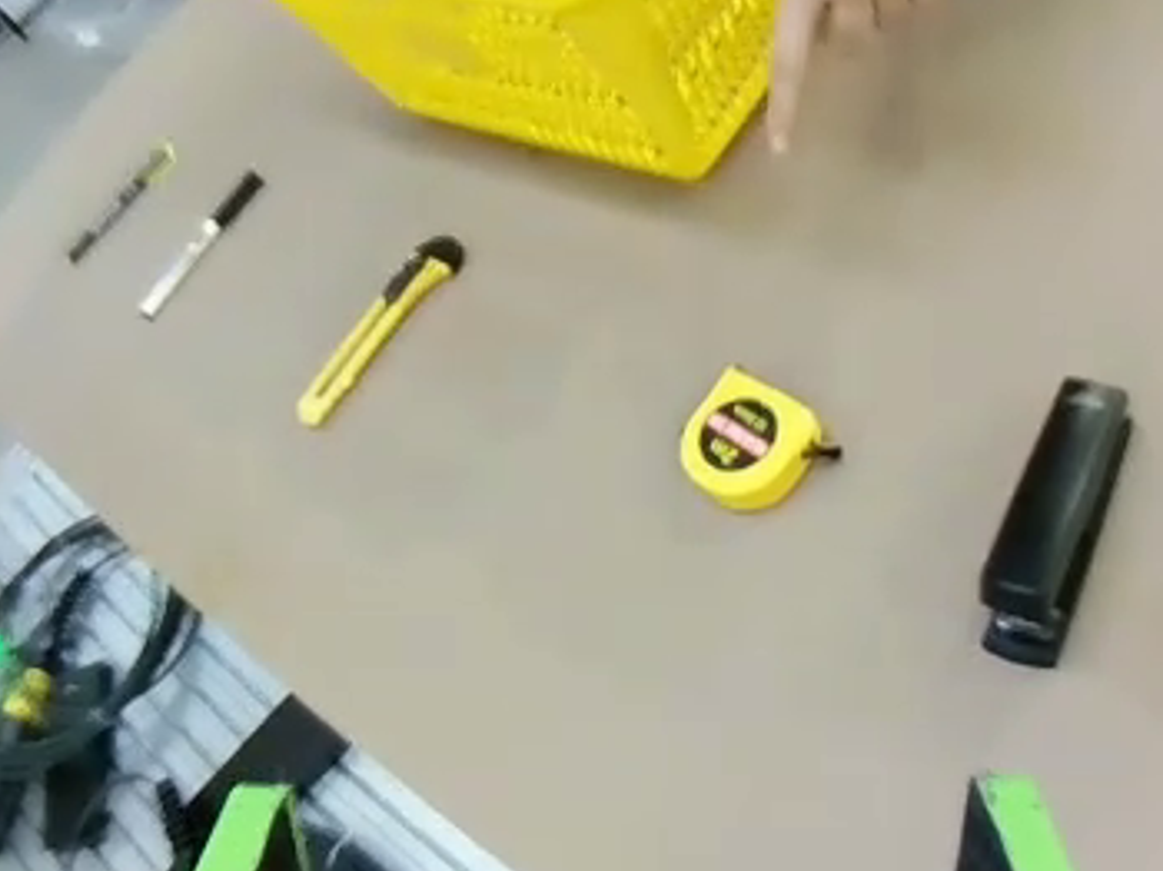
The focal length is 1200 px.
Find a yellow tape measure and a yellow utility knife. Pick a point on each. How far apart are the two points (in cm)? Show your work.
Yellow tape measure: at (745, 440), depth ≈ 55.4 cm
Yellow utility knife: at (377, 324), depth ≈ 72.0 cm
Offset across the image ≈ 21.7 cm
Depth offset = 72.0 - 55.4 = 16.6 cm
Total distance = √(offset across the image² + depth offset²) = √(21.7² + 16.6²) = 27.3 cm
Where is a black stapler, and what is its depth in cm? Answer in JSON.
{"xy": [1055, 520], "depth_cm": 44.7}
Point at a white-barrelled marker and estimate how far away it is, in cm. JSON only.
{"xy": [201, 247], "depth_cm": 86.3}
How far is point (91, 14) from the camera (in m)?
3.24
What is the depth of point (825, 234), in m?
0.62
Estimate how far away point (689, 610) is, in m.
0.55
